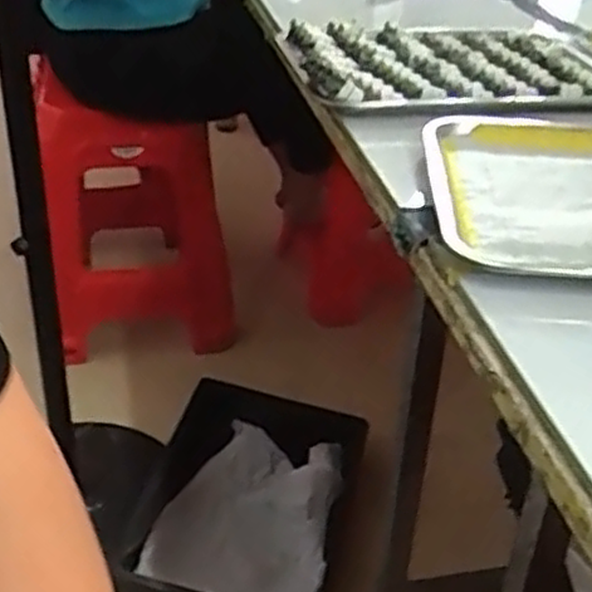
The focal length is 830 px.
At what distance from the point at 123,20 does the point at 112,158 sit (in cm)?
25.9

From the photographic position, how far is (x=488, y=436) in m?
1.29

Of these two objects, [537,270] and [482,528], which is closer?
[537,270]

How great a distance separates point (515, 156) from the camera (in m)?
0.75

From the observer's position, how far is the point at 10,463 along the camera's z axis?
0.32 metres

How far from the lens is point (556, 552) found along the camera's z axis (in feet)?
3.56

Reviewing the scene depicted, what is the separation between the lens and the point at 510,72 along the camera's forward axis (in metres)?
0.92

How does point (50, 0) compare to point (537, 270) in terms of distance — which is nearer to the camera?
point (537, 270)

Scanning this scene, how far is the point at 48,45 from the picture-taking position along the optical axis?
5.649 feet

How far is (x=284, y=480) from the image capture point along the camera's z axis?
1433 millimetres

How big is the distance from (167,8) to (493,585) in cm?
113.1

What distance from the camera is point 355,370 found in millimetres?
1901

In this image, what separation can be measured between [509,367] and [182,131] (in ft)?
4.29

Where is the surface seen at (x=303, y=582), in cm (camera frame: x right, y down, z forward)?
(1.2, 45.1, 129.3)

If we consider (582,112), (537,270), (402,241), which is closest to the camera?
(537,270)

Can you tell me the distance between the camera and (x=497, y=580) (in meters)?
1.14

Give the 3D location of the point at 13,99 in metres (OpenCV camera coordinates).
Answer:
(-0.358, -0.248, 1.058)

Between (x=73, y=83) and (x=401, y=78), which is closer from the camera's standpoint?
(x=401, y=78)

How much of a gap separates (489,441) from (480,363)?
823mm

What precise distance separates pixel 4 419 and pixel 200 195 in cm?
144.5

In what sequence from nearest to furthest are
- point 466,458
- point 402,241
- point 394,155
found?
point 402,241 < point 394,155 < point 466,458

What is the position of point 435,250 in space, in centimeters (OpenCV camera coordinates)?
(10.1, -3.3, 60.2)

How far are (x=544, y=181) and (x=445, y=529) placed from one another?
0.91 m
